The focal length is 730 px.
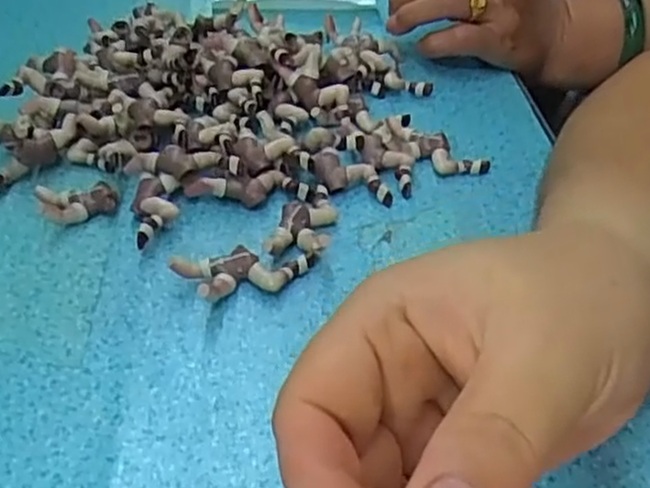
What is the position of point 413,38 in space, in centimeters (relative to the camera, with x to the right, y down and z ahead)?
(5.4, -12.4, 43.9)

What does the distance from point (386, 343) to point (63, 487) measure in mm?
135

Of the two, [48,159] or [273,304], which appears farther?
[48,159]

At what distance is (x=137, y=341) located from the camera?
28.8 cm

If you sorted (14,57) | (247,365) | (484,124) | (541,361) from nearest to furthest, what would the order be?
1. (541,361)
2. (247,365)
3. (484,124)
4. (14,57)

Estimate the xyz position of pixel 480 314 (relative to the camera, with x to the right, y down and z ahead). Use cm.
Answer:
(3.6, 1.6, 17.2)

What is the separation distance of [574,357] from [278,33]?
31.0 centimetres

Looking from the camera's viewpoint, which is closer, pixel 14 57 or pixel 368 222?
pixel 368 222

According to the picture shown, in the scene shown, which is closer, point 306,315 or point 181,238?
point 306,315

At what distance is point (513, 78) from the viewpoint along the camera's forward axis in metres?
0.46

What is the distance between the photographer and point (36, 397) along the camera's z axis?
0.878 ft

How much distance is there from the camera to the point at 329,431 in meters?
0.16

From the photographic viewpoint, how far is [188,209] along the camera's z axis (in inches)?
13.68

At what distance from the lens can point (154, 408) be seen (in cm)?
26.6

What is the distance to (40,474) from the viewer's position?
24.5cm

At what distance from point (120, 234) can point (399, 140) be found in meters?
0.15

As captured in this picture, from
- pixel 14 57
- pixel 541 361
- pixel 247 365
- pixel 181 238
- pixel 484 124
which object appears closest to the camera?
pixel 541 361

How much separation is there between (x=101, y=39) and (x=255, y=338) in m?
0.25

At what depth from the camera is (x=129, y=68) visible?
39.6cm

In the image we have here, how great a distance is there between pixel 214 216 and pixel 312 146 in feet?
0.20

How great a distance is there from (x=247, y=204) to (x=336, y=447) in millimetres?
208

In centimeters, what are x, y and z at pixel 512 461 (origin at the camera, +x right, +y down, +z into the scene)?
(3.6, 4.2, 14.3)

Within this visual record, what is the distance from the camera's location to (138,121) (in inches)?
14.57
